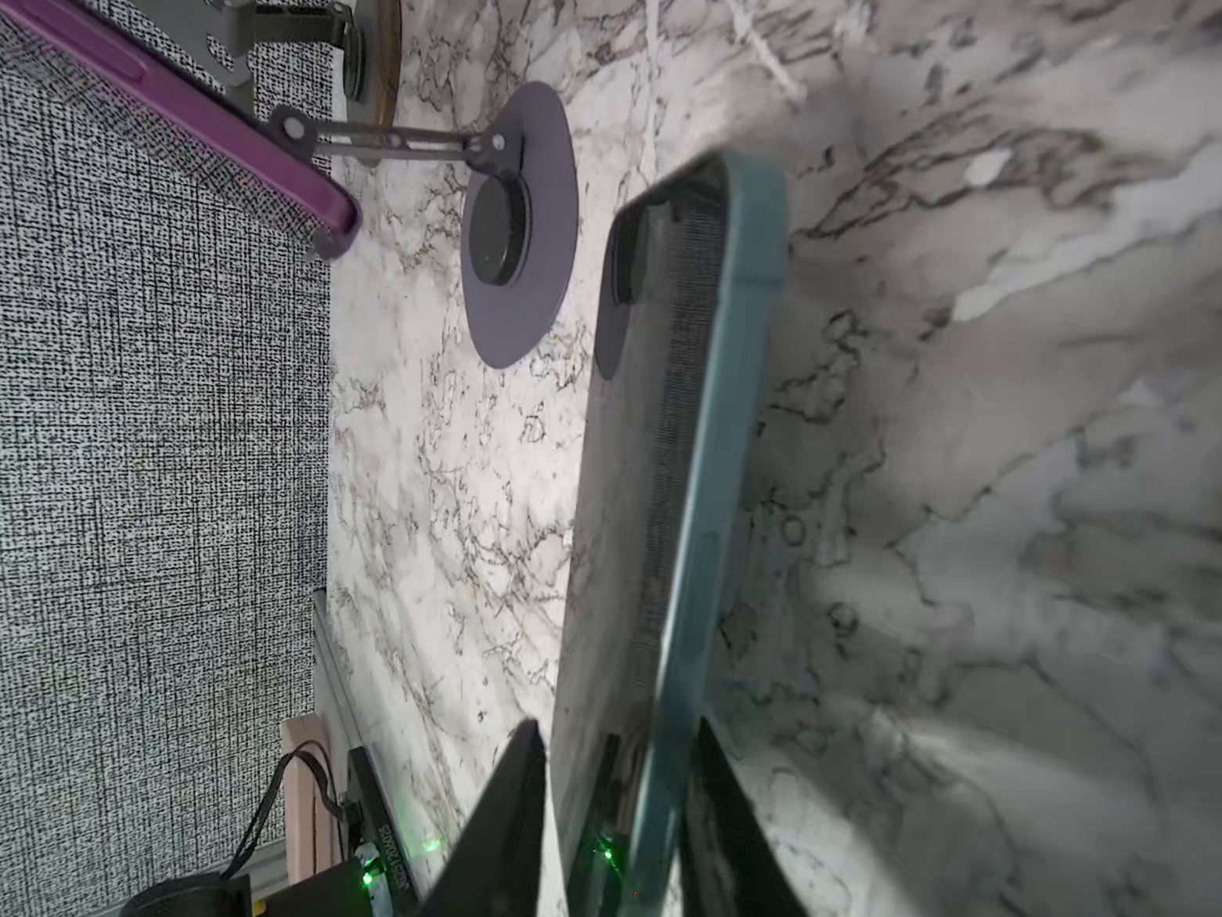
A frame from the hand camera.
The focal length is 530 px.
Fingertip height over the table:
3.1 centimetres.
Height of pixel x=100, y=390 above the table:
15.9 centimetres.
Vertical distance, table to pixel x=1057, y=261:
0.0 centimetres.
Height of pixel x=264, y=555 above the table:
4.5 centimetres.
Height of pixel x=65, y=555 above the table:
18.8 centimetres.
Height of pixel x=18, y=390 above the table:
20.7 centimetres.
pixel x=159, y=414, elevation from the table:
12.2 centimetres.
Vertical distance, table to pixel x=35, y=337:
19.4 centimetres.
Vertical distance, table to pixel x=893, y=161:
0.0 centimetres.
